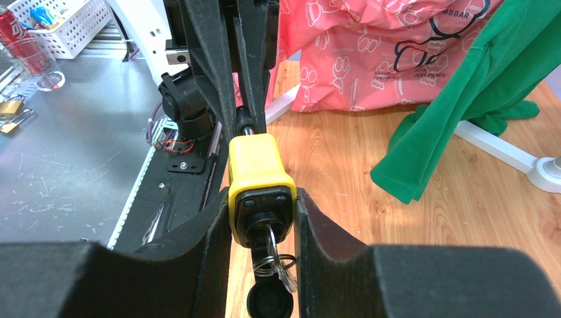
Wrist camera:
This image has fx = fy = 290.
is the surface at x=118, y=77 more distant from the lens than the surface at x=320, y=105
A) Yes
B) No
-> A
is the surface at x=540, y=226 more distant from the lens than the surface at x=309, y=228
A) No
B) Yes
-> B
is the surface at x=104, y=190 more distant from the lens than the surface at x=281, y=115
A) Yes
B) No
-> B
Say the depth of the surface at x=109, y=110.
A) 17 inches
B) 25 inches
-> B
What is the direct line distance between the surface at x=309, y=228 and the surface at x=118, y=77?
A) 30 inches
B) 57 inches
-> A
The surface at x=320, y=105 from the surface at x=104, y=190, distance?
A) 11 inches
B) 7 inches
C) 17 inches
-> C
